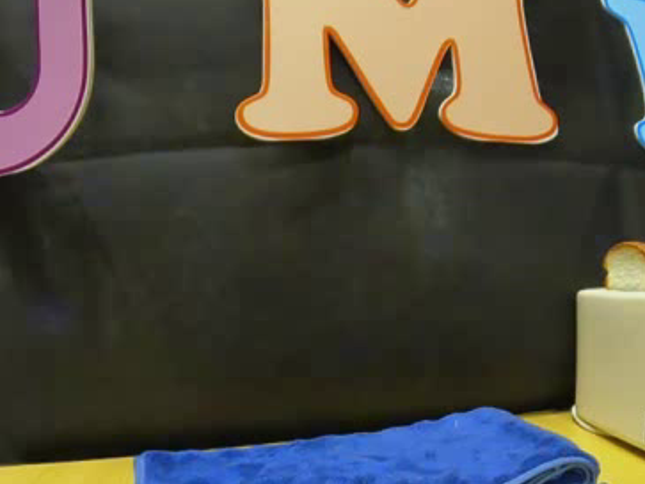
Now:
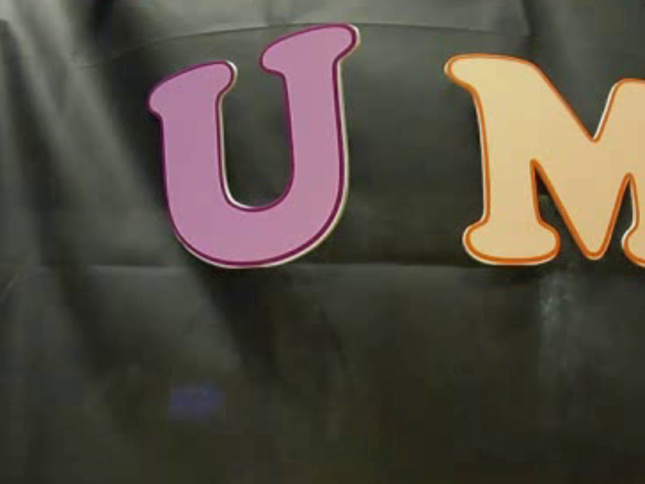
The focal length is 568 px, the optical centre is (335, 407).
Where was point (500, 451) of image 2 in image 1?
[298, 356]
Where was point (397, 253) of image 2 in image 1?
[167, 140]
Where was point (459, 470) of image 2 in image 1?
[252, 382]
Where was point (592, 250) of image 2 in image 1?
[400, 119]
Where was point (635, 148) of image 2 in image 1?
[459, 14]
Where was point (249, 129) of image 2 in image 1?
[9, 32]
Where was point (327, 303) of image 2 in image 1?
[89, 202]
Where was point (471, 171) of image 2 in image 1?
[252, 44]
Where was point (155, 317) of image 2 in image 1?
out of view
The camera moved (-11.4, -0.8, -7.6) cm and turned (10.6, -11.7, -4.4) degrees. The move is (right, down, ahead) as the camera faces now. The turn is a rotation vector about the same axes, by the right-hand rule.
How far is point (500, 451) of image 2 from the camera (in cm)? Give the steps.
Match in image 1: (298, 356)
Lens distortion: too large to triangulate
Depth ~ 65.2 cm
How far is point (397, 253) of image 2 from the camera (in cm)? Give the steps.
Match in image 1: (167, 140)
Lens distortion: too large to triangulate
Depth ~ 63.4 cm
